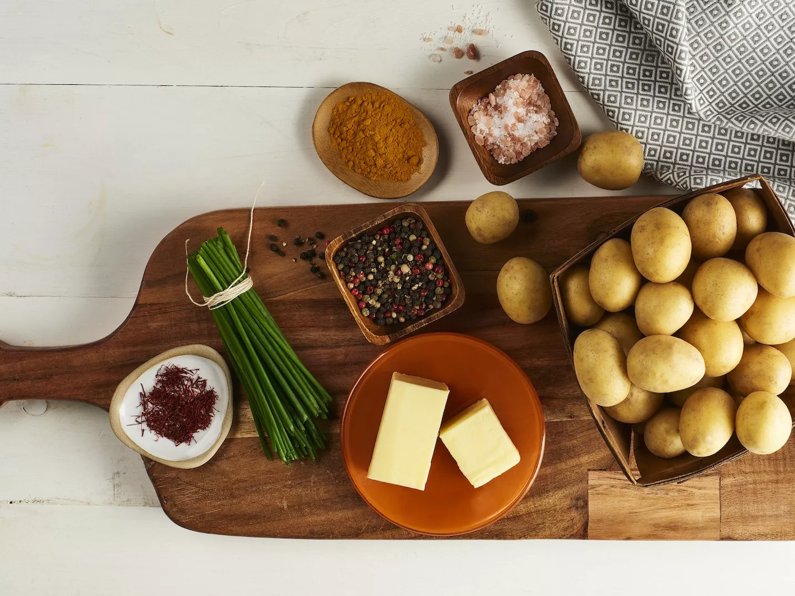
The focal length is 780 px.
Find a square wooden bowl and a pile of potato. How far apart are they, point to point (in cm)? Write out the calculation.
Square wooden bowl: at (733, 449), depth: about 50.3 cm
Pile of potato: at (696, 326), depth: about 49.5 cm
Offset in the image plane: about 8.5 cm
Depth offset = 50.3 - 49.5 = 0.8 cm
Straight-line distance = sqrt(offset in the image plane^2 + depth offset^2) = sqrt(8.5^2 + 0.8^2) = 8.5 cm
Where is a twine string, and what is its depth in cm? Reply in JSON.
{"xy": [237, 282], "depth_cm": 59.4}
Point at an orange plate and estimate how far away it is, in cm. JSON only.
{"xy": [446, 477], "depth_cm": 58.8}
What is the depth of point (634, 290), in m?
0.501
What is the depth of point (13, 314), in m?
0.673
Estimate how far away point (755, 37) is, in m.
0.599
